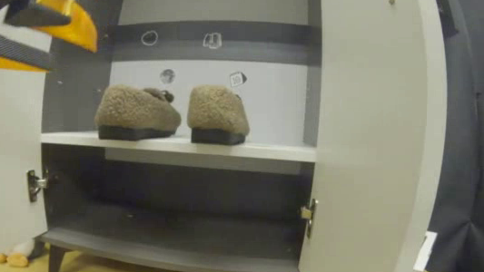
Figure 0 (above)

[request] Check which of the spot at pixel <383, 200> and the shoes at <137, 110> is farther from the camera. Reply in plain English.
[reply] Of the pair the spot at pixel <383, 200> and the shoes at <137, 110>, the one farther out is the shoes at <137, 110>.
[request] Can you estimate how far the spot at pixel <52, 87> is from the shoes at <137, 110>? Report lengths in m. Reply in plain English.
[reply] The vector from the shoes at <137, 110> to the spot at pixel <52, 87> has a length of 0.226 m.
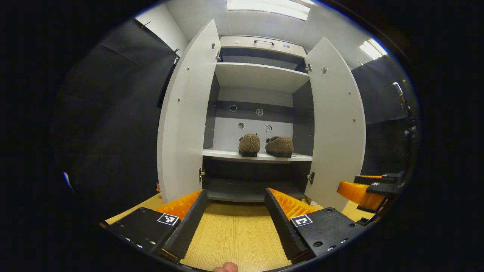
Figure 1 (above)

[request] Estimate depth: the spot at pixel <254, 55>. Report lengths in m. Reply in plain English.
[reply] Seen from the camera, the spot at pixel <254, 55> lies at a depth of 0.550 m.
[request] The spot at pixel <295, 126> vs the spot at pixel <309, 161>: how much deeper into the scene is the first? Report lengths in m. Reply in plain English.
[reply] Taking the spot at pixel <309, 161> as the reference, the spot at pixel <295, 126> is farther away by 0.212 m.
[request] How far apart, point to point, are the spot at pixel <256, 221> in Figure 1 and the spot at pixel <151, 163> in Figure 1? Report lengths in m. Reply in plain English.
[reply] The distance from the spot at pixel <256, 221> in Figure 1 to the spot at pixel <151, 163> in Figure 1 is 0.870 m.
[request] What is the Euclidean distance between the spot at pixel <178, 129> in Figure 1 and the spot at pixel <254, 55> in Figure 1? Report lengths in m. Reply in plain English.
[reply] A straight line from the spot at pixel <178, 129> in Figure 1 to the spot at pixel <254, 55> in Figure 1 would be 0.630 m long.
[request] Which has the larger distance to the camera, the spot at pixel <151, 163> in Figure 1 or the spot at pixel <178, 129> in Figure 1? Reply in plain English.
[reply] Between the spot at pixel <151, 163> in Figure 1 and the spot at pixel <178, 129> in Figure 1, the object deeper in the scene is the spot at pixel <151, 163> in Figure 1.
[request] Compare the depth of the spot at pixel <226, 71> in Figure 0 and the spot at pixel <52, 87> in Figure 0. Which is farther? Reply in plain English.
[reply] Checking the spot at pixel <226, 71> in Figure 0 against the spot at pixel <52, 87> in Figure 0, the farther from the camera turns out to be the spot at pixel <226, 71> in Figure 0.
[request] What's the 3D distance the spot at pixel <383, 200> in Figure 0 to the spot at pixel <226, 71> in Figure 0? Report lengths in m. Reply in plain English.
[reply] The 3D distance between the spot at pixel <383, 200> in Figure 0 and the spot at pixel <226, 71> in Figure 0 comes to 0.542 m.
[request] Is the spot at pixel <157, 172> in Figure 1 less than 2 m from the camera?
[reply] yes
